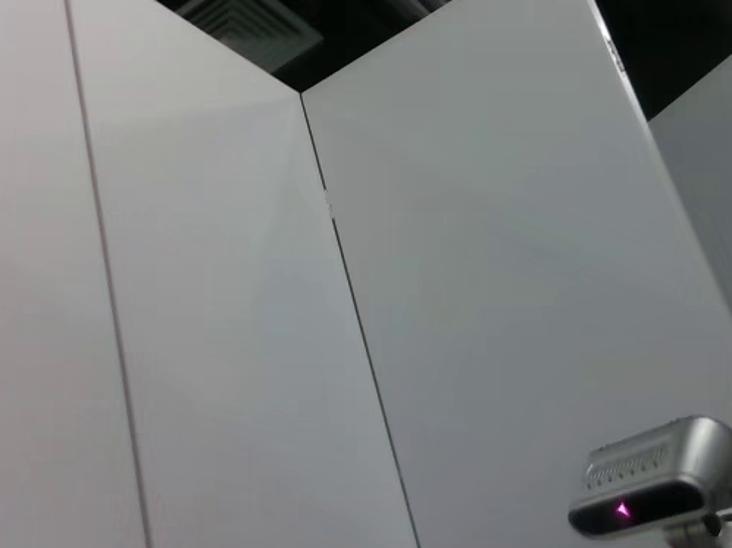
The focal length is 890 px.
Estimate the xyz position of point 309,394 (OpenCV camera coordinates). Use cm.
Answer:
(-5.9, 12.5, 92.6)

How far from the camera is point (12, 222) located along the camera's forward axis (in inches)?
27.31

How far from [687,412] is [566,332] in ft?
0.48

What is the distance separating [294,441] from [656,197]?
0.45 metres

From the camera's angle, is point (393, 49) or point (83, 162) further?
point (393, 49)

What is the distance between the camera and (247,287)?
0.91m

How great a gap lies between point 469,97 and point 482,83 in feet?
0.07

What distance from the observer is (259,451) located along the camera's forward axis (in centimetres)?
82.0

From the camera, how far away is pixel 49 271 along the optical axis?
704mm

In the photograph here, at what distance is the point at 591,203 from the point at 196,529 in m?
0.53

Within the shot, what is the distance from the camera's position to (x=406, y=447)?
1.01 meters

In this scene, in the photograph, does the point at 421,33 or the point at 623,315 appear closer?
the point at 623,315

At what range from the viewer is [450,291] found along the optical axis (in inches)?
40.30

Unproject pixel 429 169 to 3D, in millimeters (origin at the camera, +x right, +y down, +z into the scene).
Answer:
(77, -126, 1075)

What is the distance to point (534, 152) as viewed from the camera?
1010mm

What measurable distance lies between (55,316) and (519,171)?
0.54 m

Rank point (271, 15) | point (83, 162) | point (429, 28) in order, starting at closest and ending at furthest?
point (83, 162) → point (429, 28) → point (271, 15)

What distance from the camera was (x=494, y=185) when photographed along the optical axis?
102.6cm

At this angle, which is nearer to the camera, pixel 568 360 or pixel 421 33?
pixel 568 360

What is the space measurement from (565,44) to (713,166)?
61.3 cm

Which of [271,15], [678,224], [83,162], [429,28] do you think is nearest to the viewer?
[83,162]

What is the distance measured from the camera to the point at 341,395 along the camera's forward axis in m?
0.97

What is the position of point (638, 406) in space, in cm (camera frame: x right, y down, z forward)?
(27.1, 13.2, 88.6)
